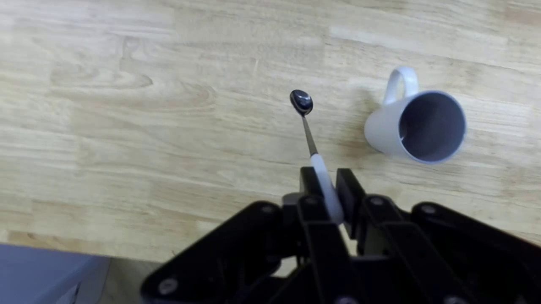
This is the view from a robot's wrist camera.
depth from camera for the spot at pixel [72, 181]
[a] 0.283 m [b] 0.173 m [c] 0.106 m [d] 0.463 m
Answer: d
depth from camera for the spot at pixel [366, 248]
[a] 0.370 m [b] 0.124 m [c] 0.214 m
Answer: b
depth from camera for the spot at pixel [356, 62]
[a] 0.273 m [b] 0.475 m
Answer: b
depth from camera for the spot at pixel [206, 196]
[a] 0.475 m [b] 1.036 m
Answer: a
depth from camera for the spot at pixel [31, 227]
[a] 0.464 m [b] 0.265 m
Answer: a
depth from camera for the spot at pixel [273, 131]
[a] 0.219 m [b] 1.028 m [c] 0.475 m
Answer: c
